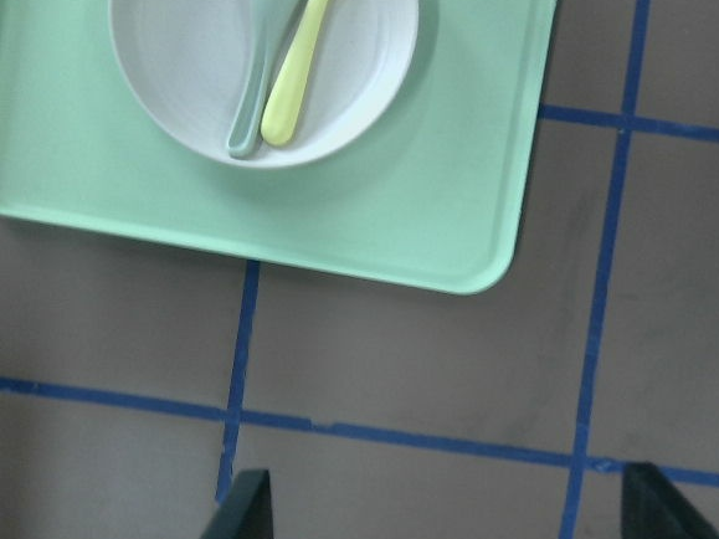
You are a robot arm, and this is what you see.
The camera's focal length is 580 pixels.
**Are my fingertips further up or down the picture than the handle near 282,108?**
The fingertips are further down in the picture.

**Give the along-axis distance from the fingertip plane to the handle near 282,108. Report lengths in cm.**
24.1 cm.

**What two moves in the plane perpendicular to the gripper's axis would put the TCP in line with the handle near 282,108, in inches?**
Go 3.7 in left and 5.6 in up.

